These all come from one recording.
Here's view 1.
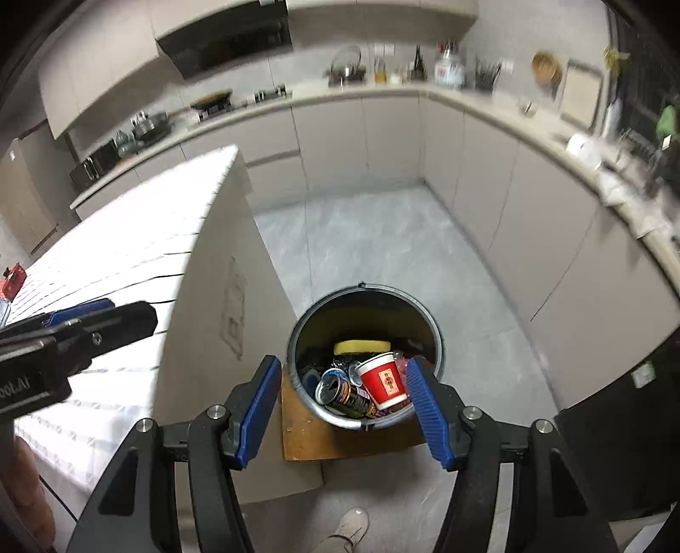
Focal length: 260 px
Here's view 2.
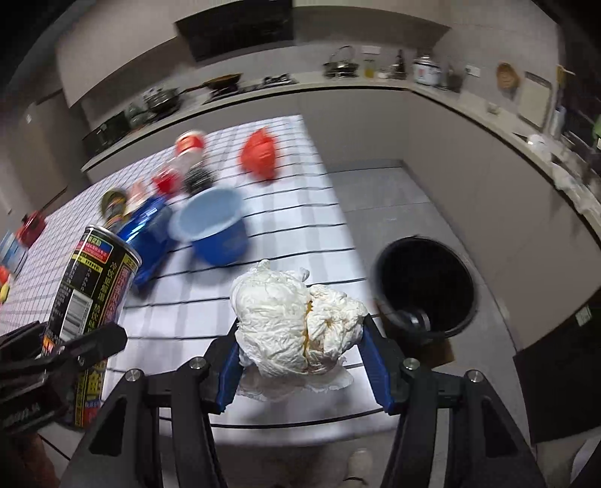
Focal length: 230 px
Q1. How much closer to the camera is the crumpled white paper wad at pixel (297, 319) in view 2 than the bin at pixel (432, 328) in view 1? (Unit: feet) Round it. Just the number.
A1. 1

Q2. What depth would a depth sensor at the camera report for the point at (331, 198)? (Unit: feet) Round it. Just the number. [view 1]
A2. 6

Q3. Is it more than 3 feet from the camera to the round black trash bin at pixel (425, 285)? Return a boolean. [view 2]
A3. False

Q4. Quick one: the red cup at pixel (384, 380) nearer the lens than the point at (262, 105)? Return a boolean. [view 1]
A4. True

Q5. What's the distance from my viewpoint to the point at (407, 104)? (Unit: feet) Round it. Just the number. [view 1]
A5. 4

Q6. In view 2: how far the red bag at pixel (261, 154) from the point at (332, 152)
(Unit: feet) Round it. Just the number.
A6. 5

